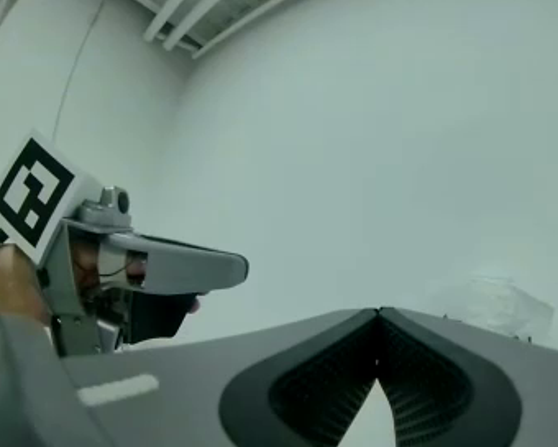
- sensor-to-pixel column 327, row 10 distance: 96.0 cm
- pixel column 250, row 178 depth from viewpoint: 104.0 cm
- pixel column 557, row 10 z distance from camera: 23.3 cm
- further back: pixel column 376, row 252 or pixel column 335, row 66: pixel column 335, row 66
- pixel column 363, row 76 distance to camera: 70.8 cm
